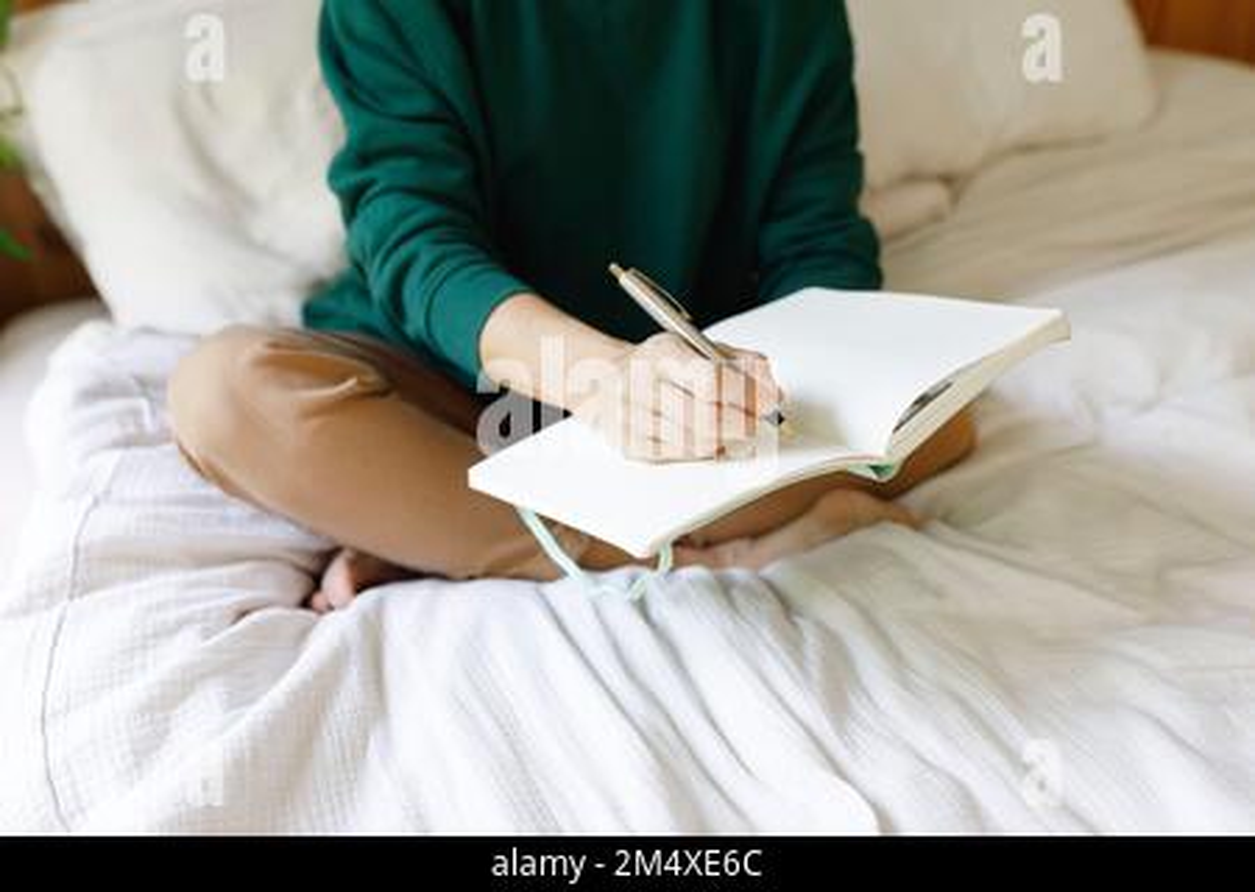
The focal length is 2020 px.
The object referred to as the open notebook at <829, 413> is roughly 290 mm long.
